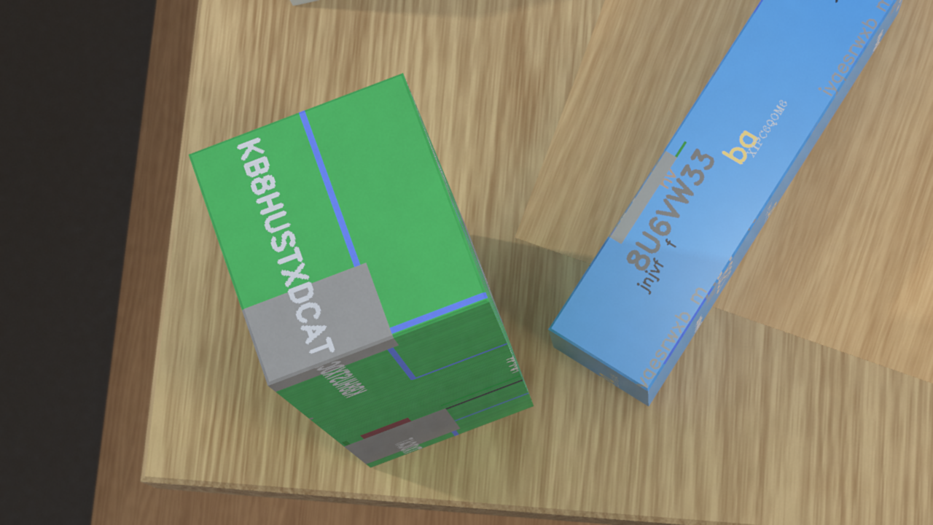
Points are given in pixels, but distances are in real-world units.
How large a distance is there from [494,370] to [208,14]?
0.740ft

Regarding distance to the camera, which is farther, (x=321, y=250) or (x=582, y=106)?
(x=582, y=106)

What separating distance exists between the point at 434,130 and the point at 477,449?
0.412 ft

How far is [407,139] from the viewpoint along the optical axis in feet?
1.841

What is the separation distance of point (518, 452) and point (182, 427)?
12.8cm

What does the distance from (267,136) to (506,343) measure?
0.342ft

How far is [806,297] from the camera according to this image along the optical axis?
2.445 ft

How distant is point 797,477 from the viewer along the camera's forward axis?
73.2cm

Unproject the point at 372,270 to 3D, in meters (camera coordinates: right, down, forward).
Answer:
(-0.026, 0.002, 0.554)

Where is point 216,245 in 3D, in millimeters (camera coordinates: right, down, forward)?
(-97, -7, 771)

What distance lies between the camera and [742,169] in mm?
718

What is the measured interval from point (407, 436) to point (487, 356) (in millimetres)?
96

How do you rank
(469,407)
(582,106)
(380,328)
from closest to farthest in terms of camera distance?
(380,328), (469,407), (582,106)

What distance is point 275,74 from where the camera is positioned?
78.4 cm

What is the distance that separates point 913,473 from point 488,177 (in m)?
0.194

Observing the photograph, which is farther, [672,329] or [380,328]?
[672,329]

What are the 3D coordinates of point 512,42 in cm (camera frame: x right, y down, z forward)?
(1.8, -8.6, 77.8)

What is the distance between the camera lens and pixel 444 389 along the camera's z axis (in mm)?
649

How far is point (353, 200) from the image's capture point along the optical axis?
0.559m

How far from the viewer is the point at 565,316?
2.338ft

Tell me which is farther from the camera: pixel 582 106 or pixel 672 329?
pixel 582 106

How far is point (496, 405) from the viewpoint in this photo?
71.4 centimetres

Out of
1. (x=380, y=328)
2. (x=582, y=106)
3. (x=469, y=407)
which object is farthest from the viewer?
(x=582, y=106)
